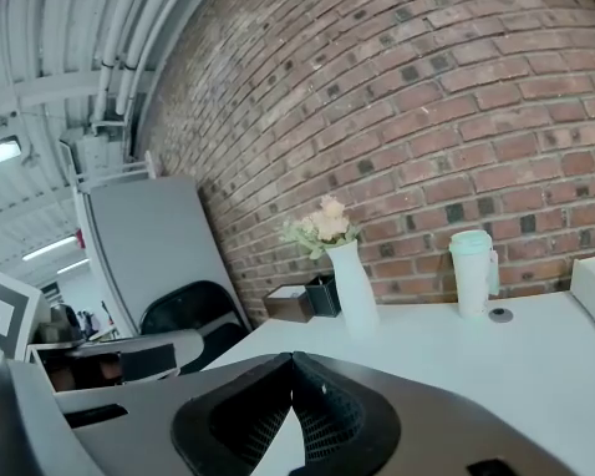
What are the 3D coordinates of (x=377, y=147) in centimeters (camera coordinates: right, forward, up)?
(20.4, 44.8, 23.3)

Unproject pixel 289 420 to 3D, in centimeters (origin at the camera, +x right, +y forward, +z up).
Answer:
(-1.1, 24.2, -32.2)

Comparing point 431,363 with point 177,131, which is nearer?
point 431,363

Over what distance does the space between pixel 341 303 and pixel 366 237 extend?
20.1cm

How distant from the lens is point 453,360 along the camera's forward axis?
0.802ft

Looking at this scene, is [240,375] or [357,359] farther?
[357,359]

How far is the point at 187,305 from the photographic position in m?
0.687

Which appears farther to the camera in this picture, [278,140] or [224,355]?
[278,140]

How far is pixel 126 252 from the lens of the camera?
57.7 cm

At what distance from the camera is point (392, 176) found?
446mm

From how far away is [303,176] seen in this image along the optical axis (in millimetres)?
596

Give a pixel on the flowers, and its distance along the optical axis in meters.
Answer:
(320, 229), 0.411 meters

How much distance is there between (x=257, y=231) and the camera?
2.591 ft

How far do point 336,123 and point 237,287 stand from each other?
92.4cm

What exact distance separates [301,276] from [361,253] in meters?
0.260

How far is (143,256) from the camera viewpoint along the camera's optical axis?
62.7 centimetres

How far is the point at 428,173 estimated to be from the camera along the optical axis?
39.4 cm

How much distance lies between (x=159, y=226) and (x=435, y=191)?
0.973 meters
